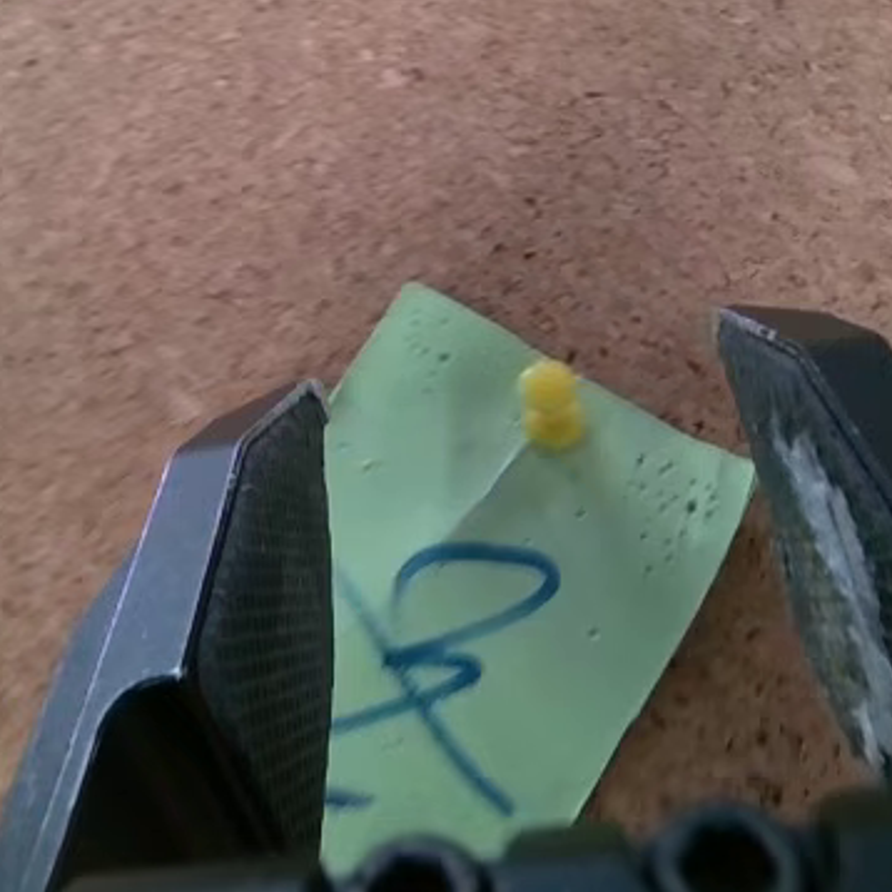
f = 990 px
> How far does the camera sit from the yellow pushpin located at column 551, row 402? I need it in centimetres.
roughly 13.2 centimetres
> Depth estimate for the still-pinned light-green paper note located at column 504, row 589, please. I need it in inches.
roughly 5.1 inches
